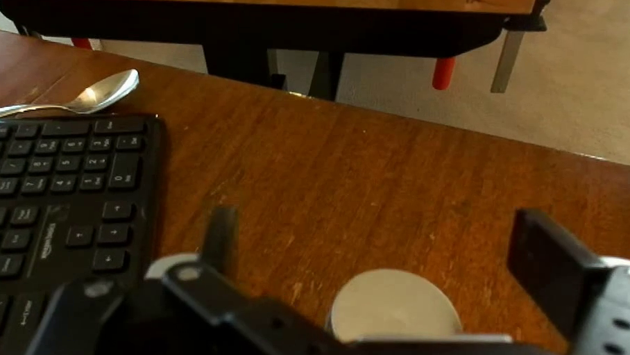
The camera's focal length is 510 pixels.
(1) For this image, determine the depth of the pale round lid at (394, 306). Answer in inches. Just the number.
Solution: 6.9
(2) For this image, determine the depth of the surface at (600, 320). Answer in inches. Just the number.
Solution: 3.8
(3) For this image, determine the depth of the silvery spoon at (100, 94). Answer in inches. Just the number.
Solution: 16.1
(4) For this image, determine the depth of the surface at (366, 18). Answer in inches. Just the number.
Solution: 20.5
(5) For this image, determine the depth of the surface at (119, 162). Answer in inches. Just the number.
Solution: 13.6
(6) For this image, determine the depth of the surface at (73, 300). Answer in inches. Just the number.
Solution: 3.9
